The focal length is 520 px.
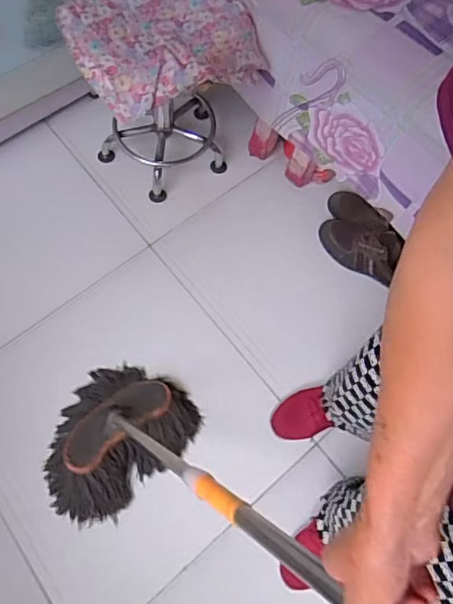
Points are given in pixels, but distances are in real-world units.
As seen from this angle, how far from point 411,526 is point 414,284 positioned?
17.1cm

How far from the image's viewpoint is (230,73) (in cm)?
100.5

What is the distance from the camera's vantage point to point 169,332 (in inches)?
50.64

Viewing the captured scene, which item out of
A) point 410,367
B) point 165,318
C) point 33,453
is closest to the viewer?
point 410,367

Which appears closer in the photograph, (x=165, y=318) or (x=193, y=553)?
(x=193, y=553)

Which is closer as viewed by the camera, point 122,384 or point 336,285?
point 122,384

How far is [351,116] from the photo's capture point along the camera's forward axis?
1.037 m

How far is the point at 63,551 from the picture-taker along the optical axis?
1069mm

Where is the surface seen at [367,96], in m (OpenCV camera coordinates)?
(0.264, -0.395, 0.966)

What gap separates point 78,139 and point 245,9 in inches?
24.52

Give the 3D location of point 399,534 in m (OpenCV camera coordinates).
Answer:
(0.117, 0.156, 0.399)

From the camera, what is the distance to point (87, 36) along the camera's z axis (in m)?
0.958

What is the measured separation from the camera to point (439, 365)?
0.367 metres

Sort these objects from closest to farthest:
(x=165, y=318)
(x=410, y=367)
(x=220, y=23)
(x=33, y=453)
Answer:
(x=410, y=367), (x=220, y=23), (x=33, y=453), (x=165, y=318)

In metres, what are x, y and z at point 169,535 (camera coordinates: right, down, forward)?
(-0.123, 0.460, 1.110)

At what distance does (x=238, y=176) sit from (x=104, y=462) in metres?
0.828

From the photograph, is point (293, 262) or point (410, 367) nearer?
point (410, 367)

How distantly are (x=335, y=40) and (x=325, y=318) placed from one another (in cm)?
66.9

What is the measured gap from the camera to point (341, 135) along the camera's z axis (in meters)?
1.099

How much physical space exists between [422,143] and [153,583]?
38.41 inches

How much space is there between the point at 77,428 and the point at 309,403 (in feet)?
1.647

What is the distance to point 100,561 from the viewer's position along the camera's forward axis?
3.532ft

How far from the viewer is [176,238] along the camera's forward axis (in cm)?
137.1
